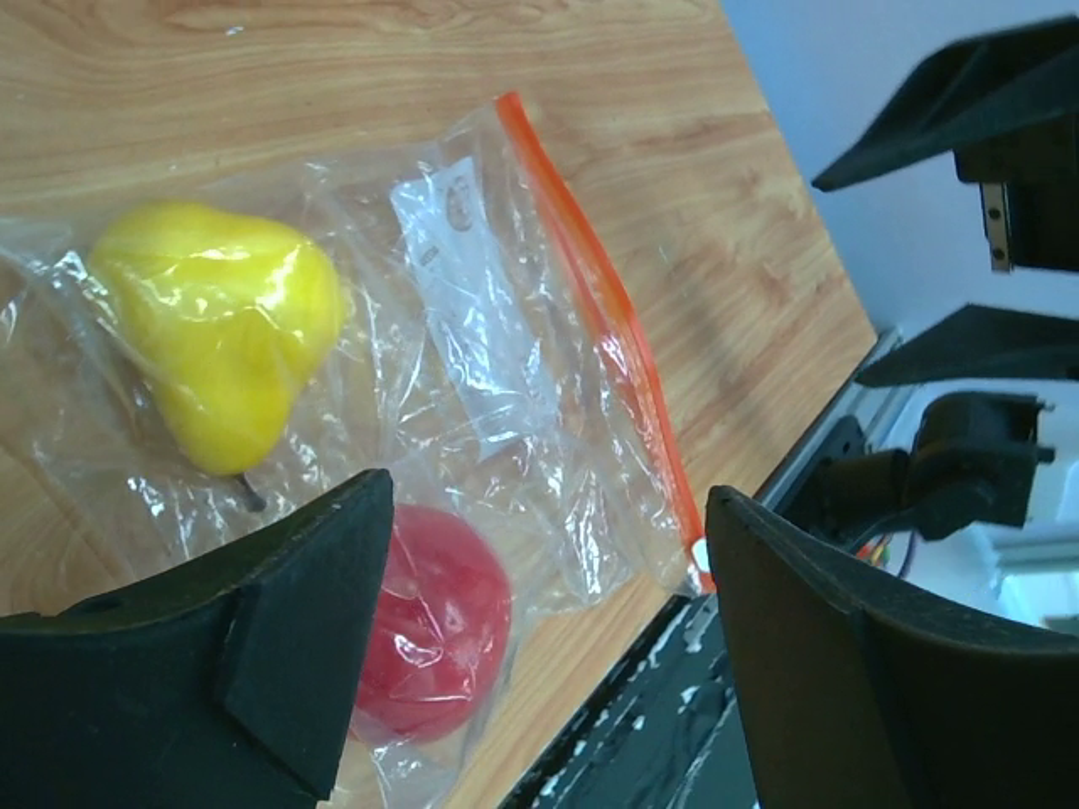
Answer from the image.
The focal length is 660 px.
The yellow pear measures 6.8 cm across.
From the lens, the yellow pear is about 19.4 cm away.
